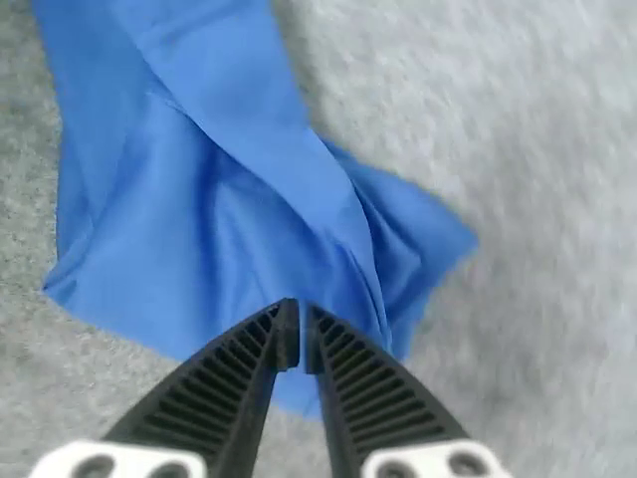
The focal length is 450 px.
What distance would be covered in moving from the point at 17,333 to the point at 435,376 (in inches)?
8.17

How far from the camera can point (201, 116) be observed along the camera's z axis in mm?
186

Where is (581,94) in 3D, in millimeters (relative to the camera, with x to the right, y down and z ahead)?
(133, -76, 235)

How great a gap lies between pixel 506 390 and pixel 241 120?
20.3 cm

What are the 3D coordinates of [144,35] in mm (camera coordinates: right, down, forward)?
(-77, -86, 189)

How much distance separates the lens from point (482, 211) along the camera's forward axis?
236 millimetres

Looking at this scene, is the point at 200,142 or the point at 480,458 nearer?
the point at 480,458

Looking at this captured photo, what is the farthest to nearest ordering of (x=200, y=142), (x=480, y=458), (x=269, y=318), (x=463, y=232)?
1. (x=463, y=232)
2. (x=200, y=142)
3. (x=269, y=318)
4. (x=480, y=458)

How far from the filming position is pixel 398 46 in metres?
0.216

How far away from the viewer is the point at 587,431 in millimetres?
268

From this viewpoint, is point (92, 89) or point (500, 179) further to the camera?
point (500, 179)

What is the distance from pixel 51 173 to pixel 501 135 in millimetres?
215

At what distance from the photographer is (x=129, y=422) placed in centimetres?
8.1

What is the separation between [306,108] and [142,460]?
0.172m

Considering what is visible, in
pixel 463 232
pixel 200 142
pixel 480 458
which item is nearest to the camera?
pixel 480 458

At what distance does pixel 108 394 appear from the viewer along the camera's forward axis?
21.7 cm

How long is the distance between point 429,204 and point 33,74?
7.37 inches

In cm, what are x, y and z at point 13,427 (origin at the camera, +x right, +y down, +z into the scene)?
(-15.0, 9.0, 21.3)

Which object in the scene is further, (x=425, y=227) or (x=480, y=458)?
(x=425, y=227)

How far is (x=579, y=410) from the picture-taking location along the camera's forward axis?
10.41 inches

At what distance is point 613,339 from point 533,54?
166mm

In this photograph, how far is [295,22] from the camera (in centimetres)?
20.6

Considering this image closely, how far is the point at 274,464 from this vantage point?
0.238m
